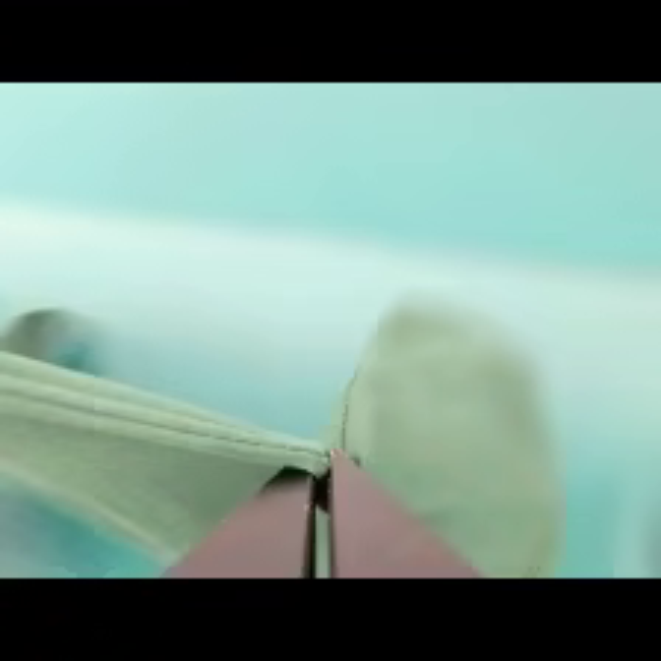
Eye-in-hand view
Q1. distance from the surface at column 382, row 500 to the surface at column 609, row 423?
A1. 49.4 centimeters.

Q2. Not the pixel distance, the real one: how far is the surface at column 624, row 450 from the surface at column 388, row 559?
A2. 51.6 centimeters.

Q3. Quick one: how much further out is the surface at column 624, row 450 than the surface at column 290, row 547?
A3. 43.8 centimeters.

Q4. Depth reading at the surface at column 388, row 559?
A4. 10.7 centimeters.

Q5. distance from camera to the surface at column 627, row 441?
A5. 55.5 centimeters.

Q6. What distance is the surface at column 562, row 349 from the camera at?
A6. 58.2 centimeters.

Q7. How distant is the surface at column 290, row 547 from the surface at column 627, row 441?
A7. 52.2 centimeters.

Q8. Quick one: the surface at column 382, row 500 nearer the lens than the surface at column 609, row 423? True or false?
A8. True.

